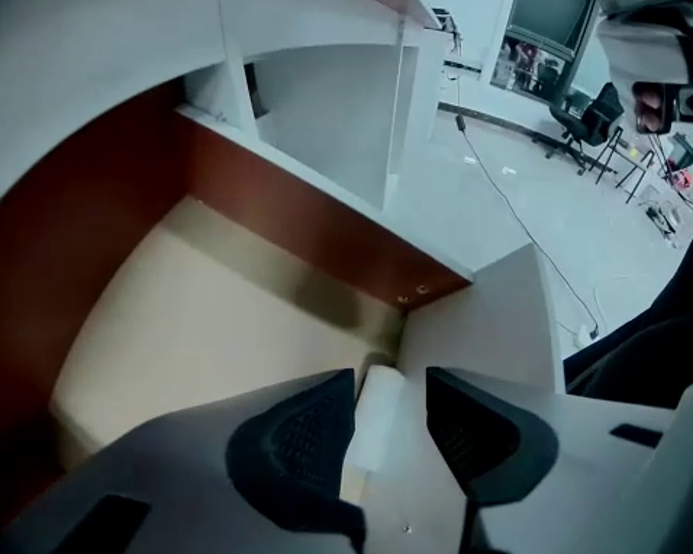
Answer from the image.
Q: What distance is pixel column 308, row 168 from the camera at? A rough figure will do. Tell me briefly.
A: Roughly 0.15 metres from the viewpoint.
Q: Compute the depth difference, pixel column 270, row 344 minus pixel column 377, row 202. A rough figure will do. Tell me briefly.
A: About -0.66 metres.
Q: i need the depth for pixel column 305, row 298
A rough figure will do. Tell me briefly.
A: I'd estimate 0.22 metres.
